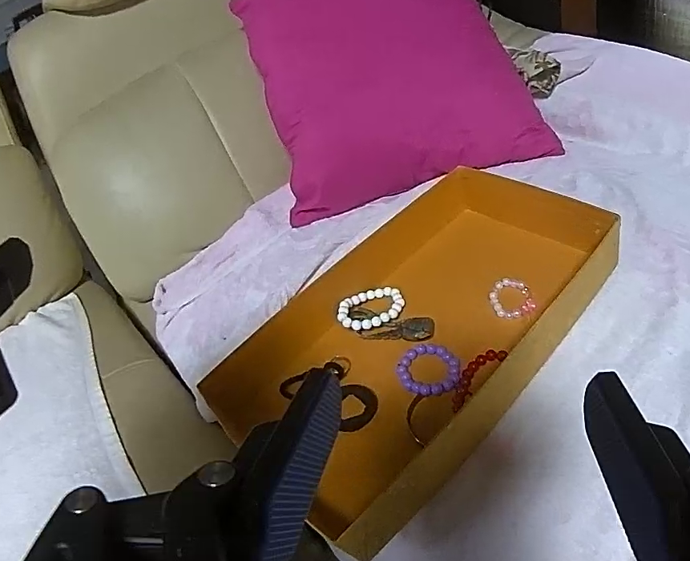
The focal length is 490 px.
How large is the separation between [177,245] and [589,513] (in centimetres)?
58.1

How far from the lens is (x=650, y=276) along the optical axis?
0.42 meters

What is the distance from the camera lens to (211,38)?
28.21 inches

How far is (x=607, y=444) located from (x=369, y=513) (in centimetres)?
23.8

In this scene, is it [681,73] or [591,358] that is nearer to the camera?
[591,358]

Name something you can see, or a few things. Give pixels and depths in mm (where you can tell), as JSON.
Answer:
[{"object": "orange tray", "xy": [579, 280], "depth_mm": 376}, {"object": "bracelets", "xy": [426, 369]}]

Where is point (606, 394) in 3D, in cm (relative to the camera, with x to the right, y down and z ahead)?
(5.5, 2.6, 9.3)

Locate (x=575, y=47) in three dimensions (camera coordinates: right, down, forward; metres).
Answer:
(0.405, -0.428, 0.753)

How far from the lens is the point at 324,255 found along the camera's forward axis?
1.886 ft

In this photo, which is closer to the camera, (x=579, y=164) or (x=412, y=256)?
(x=412, y=256)

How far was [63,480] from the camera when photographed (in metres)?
0.41

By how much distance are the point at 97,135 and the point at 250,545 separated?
2.306ft

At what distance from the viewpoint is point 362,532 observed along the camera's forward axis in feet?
0.98

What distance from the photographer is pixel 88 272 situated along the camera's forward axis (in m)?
0.79

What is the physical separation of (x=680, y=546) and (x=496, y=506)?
0.29 meters

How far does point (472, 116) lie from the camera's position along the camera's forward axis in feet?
2.05

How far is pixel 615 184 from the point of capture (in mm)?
549
